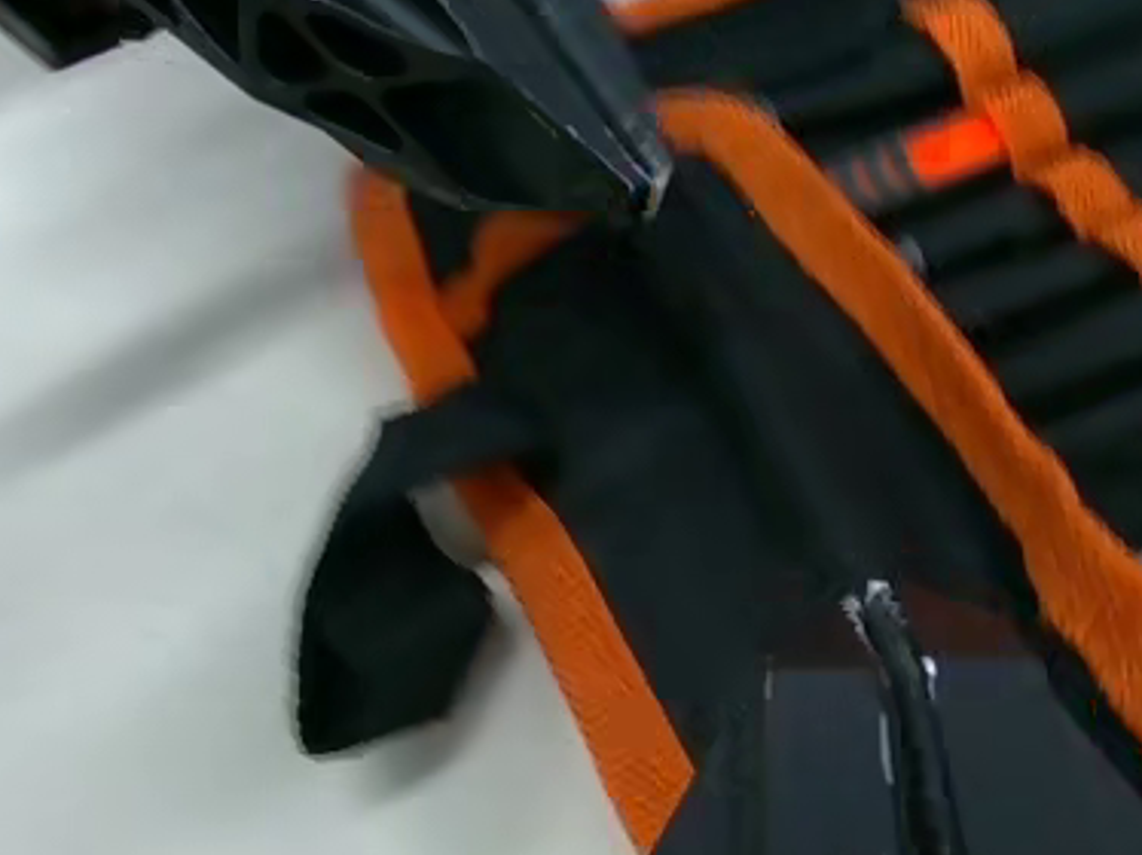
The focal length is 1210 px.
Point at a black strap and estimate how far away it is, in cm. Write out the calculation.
Location: (392, 615)
Edges: (324, 546), (486, 601)
Size in the image = sqrt((486 - 324)^2 + (601 - 546)^2) = 171 px
Actual size ≈ 2.0 cm
Depth = focal length * actual size / size in the image = 1210 * 2.0 / 171 = 14.2 cm
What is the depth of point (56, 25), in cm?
14.1
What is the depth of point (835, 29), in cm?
19.1
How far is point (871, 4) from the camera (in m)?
0.194
